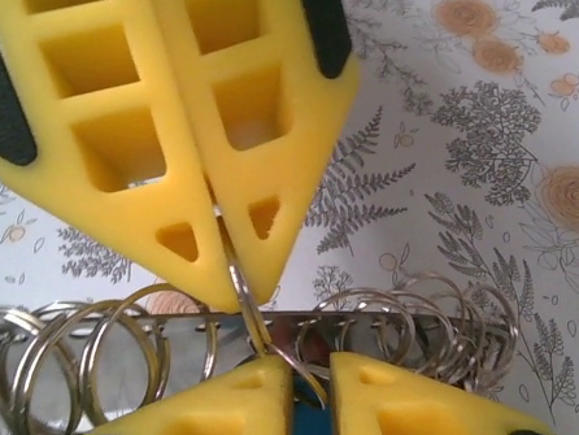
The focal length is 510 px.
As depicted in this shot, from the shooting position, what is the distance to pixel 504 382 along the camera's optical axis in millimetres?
205

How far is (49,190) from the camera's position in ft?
0.225

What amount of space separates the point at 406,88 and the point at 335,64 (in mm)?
232

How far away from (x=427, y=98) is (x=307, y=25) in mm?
232

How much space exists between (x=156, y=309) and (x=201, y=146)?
171mm

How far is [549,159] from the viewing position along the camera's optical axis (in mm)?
259

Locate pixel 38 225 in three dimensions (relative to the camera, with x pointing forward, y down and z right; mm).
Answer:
(255, 4, -125)

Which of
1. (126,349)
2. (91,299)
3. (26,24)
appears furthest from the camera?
(91,299)

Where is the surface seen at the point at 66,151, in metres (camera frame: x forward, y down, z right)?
(0.068, -0.009, -0.030)

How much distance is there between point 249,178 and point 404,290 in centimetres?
16.6

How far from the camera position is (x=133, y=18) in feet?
0.213

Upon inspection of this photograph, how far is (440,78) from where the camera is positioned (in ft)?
0.962

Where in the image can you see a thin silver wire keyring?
[243, 292]

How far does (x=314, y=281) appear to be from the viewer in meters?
0.232

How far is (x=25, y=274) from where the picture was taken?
0.792 ft

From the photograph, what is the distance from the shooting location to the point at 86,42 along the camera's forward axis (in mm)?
66

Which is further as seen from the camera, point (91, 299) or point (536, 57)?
point (536, 57)

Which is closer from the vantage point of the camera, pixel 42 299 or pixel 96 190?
pixel 96 190
